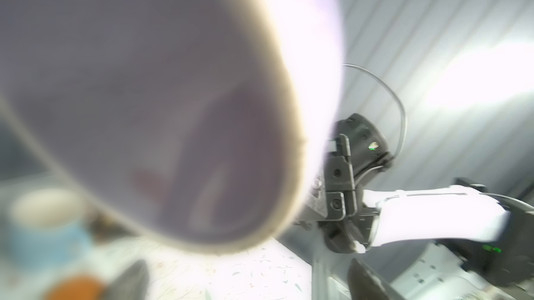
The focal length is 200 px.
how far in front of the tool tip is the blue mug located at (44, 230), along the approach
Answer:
It's 0.151 metres.
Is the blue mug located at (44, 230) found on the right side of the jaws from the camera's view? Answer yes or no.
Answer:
No.
